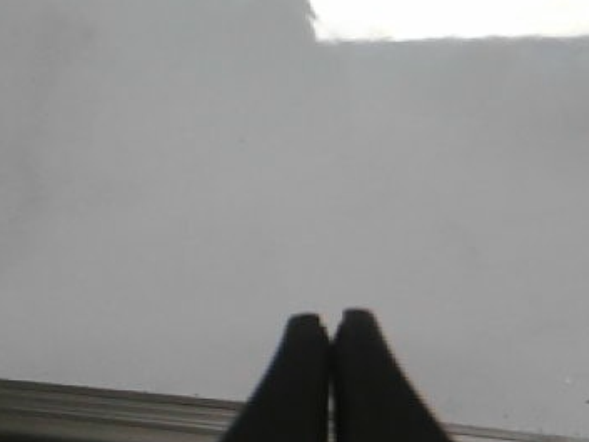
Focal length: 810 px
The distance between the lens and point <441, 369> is 0.269 meters.
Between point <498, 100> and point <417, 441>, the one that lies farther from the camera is point <498, 100>.
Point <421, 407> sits 0.088 meters from the camera.
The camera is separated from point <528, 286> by 0.270 meters.
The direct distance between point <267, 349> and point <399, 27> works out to 0.127 meters.
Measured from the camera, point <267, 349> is 0.282 meters away.
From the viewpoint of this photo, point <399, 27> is 0.300 meters away.
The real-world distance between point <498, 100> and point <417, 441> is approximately 0.224 meters.
